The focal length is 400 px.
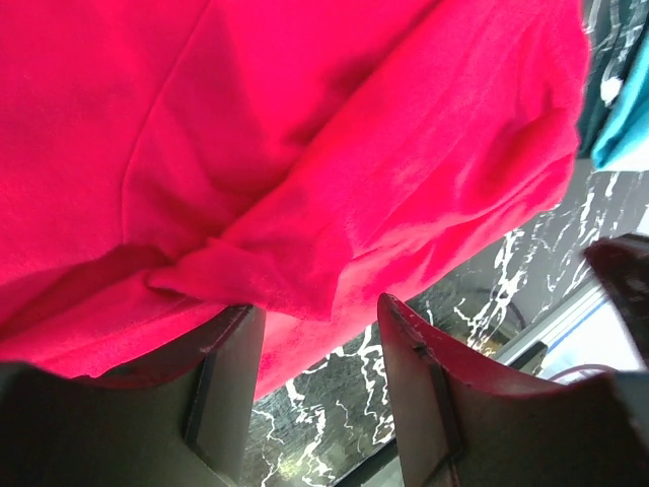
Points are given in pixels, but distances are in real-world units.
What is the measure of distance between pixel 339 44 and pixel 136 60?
0.060 m

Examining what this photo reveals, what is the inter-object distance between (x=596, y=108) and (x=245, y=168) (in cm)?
24.5

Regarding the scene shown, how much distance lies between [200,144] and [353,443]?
0.261m

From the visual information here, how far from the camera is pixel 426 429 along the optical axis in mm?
80

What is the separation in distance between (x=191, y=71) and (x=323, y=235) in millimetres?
64

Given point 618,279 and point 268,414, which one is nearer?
point 618,279

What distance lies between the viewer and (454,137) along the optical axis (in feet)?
0.503

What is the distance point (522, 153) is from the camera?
0.570ft

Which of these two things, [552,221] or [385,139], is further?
[552,221]

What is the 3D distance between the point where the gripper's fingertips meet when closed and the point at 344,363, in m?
0.095

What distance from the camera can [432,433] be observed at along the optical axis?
75 mm

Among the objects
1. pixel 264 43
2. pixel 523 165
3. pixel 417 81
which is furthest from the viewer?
pixel 523 165

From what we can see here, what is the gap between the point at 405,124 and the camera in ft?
0.447

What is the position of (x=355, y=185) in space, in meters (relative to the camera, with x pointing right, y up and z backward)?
(0.010, 0.021, -0.135)

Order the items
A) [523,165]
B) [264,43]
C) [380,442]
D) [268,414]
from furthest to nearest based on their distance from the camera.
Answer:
[380,442], [268,414], [523,165], [264,43]

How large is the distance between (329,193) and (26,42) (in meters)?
0.084

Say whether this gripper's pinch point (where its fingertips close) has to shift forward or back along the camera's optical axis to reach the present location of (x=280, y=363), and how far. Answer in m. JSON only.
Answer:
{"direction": "forward", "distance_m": 0.028}

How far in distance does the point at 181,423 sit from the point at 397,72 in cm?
11.8

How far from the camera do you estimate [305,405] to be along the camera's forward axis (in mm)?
228

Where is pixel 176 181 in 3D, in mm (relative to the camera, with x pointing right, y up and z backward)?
(-43, 19, -114)

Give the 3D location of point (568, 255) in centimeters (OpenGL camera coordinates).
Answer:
(22.2, -0.7, -35.9)

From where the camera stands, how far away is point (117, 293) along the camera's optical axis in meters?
0.113

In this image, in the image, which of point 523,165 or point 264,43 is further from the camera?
point 523,165

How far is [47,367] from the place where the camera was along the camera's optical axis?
0.369 ft

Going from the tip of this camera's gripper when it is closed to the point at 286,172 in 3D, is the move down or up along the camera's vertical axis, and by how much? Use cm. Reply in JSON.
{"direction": "up", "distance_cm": 4.4}

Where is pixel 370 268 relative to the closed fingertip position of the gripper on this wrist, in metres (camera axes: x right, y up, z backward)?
(0.022, 0.010, -0.030)

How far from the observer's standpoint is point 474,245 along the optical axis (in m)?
0.218
